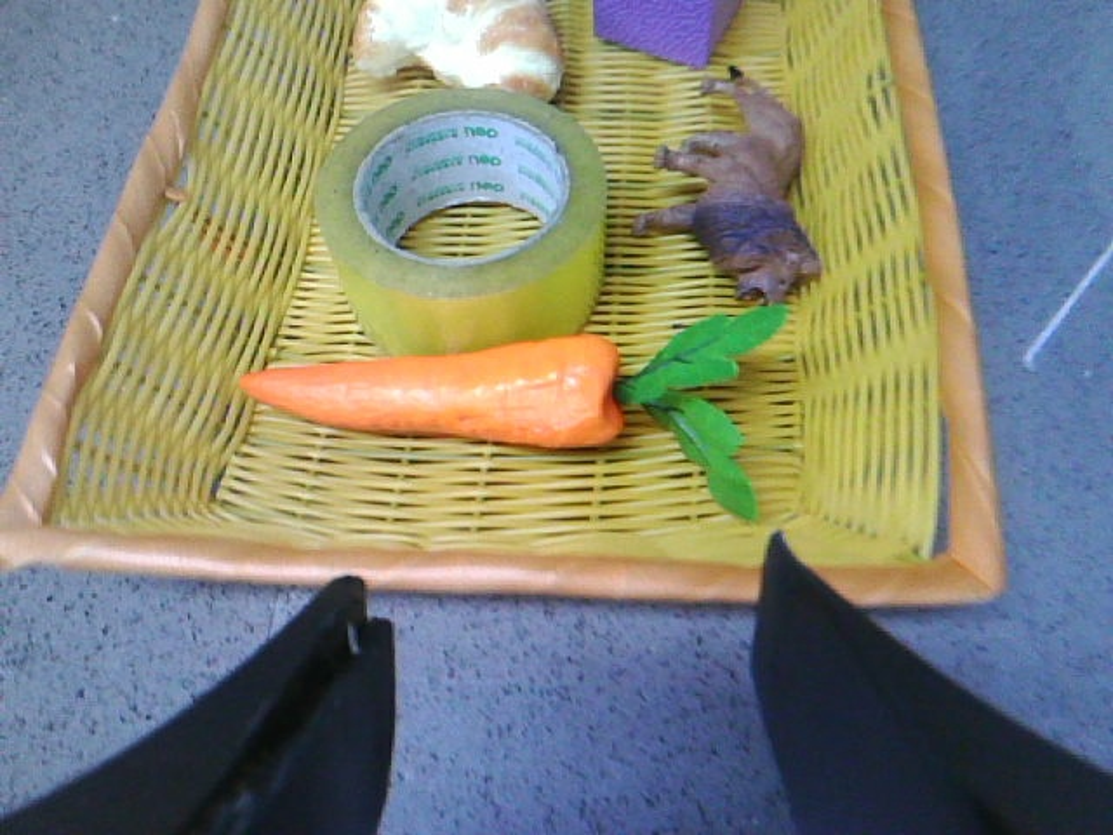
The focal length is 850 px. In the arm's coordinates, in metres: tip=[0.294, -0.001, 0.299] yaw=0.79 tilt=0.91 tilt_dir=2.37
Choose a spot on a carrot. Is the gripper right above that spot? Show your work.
Carrot: at (543, 392)
Going straight down, the gripper lands at: (583, 806)
Error right in the picture: about -0.010 m
Error up in the picture: about 0.121 m
Picture right, in the arm's axes = (cos(yaw), sin(yaw)) = (cos(0.79), sin(0.79)) = (0.704, 0.710)
Picture up, in the arm's axes = (-sin(yaw), cos(yaw)) = (-0.710, 0.704)
Move = error right * picture right + error up * picture up = -0.010 * (0.704, 0.710) + 0.121 * (-0.710, 0.704) = (-0.093, 0.078) m
Target = tip + move = (0.294, -0.001) + (-0.093, 0.078) = (0.201, 0.077) m
Length of the move = sqrt((-0.093)^2 + 0.078^2) = 0.121 m
Lined up (within 0.02 m)? 0.121 >= 0.02, so no
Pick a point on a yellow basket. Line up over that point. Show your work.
Yellow basket: at (148, 470)
Going straight down, the gripper lands at: (583, 806)
Error right in the picture: about -0.142 m
Error up in the picture: about 0.098 m
Picture right, in the arm's axes = (cos(yaw), sin(yaw)) = (cos(0.79), sin(0.79)) = (0.704, 0.710)
Picture up, in the arm's axes = (-sin(yaw), cos(yaw)) = (-0.710, 0.704)
Move = error right * picture right + error up * picture up = -0.142 * (0.704, 0.710) + 0.098 * (-0.710, 0.704) = (-0.170, -0.032) m
Target = tip + move = (0.294, -0.001) + (-0.170, -0.032) = (0.124, -0.033) m
Length of the move = sqrt((-0.170)^2 + (-0.032)^2) = 0.173 m
Lined up already (within 0.02 m)? 0.173 >= 0.02, so no
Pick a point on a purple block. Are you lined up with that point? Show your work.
Purple block: at (673, 30)
Going straight down, the gripper lands at: (583, 806)
Error right in the picture: about 0.052 m
Error up in the picture: about 0.325 m
Picture right, in the arm's axes = (cos(yaw), sin(yaw)) = (cos(0.79), sin(0.79)) = (0.704, 0.710)
Picture up, in the arm's axes = (-sin(yaw), cos(yaw)) = (-0.710, 0.704)
Move = error right * picture right + error up * picture up = 0.052 * (0.704, 0.710) + 0.325 * (-0.710, 0.704) = (-0.194, 0.266) m
Target = tip + move = (0.294, -0.001) + (-0.194, 0.266) = (0.100, 0.265) m
Length of the move = sqrt((-0.194)^2 + 0.266^2) = 0.329 m
Lined up (within 0.02 m)? 0.329 >= 0.02, so no
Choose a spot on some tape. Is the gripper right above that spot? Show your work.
Tape: at (442, 148)
Going straight down, the gripper lands at: (583, 806)
Error right in the picture: about -0.051 m
Error up in the picture: about 0.240 m
Picture right, in the arm's axes = (cos(yaw), sin(yaw)) = (cos(0.79), sin(0.79)) = (0.704, 0.710)
Picture up, in the arm's axes = (-sin(yaw), cos(yaw)) = (-0.710, 0.704)
Move = error right * picture right + error up * picture up = -0.051 * (0.704, 0.710) + 0.240 * (-0.710, 0.704) = (-0.206, 0.133) m
Target = tip + move = (0.294, -0.001) + (-0.206, 0.133) = (0.088, 0.132) m
Length of the move = sqrt((-0.206)^2 + 0.133^2) = 0.245 m
Lined up (within 0.02 m)? 0.245 >= 0.02, so no
